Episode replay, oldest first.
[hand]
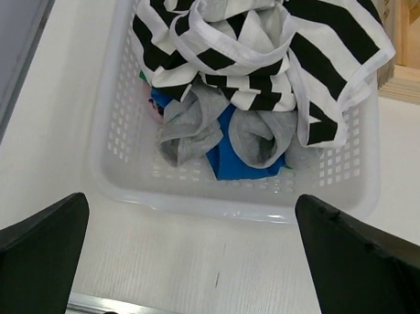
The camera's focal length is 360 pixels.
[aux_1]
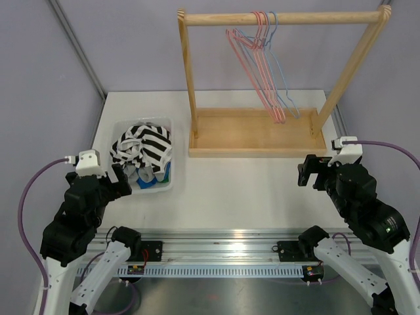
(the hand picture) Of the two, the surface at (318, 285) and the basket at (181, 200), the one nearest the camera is the surface at (318, 285).
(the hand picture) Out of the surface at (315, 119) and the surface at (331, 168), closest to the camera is the surface at (315, 119).
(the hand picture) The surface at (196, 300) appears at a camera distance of 38.2 cm.
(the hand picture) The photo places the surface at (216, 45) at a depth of 24.4 cm.
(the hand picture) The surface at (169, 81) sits 29.8 cm from the camera.
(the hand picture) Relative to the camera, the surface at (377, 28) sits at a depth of 30.5 cm.
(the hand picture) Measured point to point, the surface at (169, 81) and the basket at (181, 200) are 10.2 cm apart.
